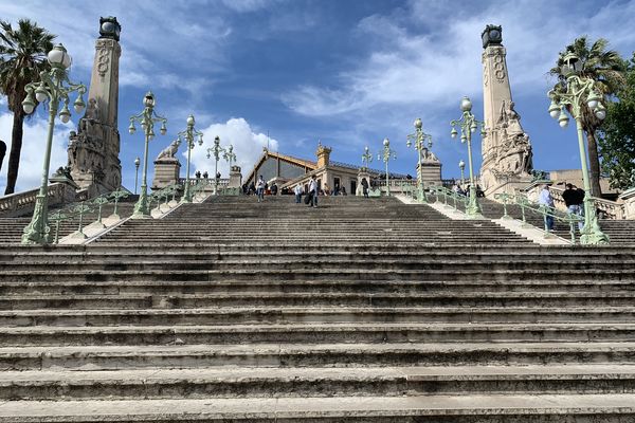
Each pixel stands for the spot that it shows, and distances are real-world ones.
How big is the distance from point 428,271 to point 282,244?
3.51 meters

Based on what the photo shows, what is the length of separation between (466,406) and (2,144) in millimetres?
19039

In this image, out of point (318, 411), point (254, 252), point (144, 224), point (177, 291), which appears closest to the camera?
point (318, 411)

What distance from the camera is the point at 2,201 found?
17.2 m

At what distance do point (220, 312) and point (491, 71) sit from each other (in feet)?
115

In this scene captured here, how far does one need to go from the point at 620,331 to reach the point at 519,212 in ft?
48.8

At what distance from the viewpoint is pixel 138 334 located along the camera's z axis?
568 centimetres

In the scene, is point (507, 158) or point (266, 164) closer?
point (507, 158)

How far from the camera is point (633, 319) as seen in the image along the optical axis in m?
6.54

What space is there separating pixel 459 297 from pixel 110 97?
33.6 metres

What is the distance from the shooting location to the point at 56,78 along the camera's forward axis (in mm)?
11375

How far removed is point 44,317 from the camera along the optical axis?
6.12 metres

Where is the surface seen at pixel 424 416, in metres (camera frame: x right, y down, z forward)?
(0.99, 1.89, 3.93)

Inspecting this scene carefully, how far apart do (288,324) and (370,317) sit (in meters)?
1.24

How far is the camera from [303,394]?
4539 millimetres

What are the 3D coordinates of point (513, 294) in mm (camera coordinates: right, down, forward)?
(3241, 1372, 7027)

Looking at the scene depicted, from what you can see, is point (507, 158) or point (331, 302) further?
point (507, 158)

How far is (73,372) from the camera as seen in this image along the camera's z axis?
194 inches

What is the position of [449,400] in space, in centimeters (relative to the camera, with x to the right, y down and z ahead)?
(135, 193, 435)

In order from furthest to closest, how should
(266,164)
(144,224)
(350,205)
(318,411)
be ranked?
(266,164), (350,205), (144,224), (318,411)

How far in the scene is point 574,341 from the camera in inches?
230

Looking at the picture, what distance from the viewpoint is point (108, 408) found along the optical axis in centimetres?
416

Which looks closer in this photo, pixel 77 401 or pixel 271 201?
pixel 77 401
